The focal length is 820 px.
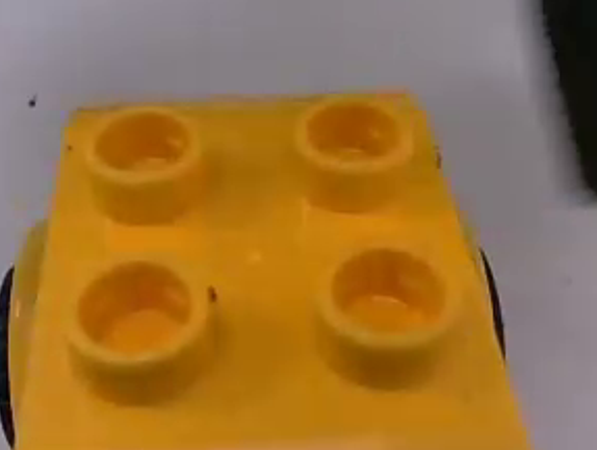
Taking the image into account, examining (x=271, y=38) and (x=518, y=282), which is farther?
(x=271, y=38)

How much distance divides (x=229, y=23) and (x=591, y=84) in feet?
0.383

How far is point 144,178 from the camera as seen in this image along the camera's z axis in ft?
0.213

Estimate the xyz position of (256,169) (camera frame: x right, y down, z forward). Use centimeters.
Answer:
(-0.4, -0.5, 7.0)

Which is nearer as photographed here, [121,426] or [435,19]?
[121,426]

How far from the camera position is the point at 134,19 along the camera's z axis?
0.610ft

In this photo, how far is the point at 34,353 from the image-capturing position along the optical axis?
56 mm

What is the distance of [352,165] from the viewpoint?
0.066 meters

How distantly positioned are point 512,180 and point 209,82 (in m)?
0.064

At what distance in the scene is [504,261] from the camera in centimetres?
13.6

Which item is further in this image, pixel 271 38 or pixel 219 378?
pixel 271 38

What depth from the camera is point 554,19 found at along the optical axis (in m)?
0.090

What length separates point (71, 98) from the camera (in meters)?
0.166

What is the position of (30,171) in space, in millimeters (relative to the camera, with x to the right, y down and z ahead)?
(-50, -10, 150)

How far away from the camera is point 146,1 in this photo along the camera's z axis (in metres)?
0.192

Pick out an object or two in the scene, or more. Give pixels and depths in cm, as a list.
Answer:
- studs (142, 311): 5.8 cm
